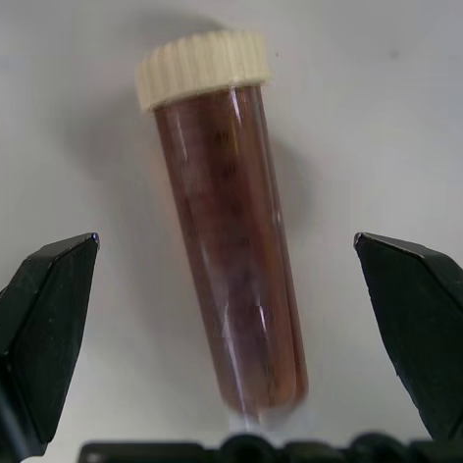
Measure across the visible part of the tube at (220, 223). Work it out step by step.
Physical size ≈ 10.6 cm
Opposite edges: (196, 34), (246, 418)
Size in pixels = √((246 - 196)² + (418 - 34)²) = 387 px
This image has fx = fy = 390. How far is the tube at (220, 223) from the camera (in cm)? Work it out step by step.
Depth = focal length · physical size / size in pixels = 390 · 10.6 / 387 = 10.7 cm
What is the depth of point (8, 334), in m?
0.061
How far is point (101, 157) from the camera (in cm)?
11.6
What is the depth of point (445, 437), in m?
0.070
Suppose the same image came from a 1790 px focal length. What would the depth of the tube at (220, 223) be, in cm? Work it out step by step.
Depth = focal length · physical size / size in pixels = 1790 · 10.6 / 387 = 49.0 cm
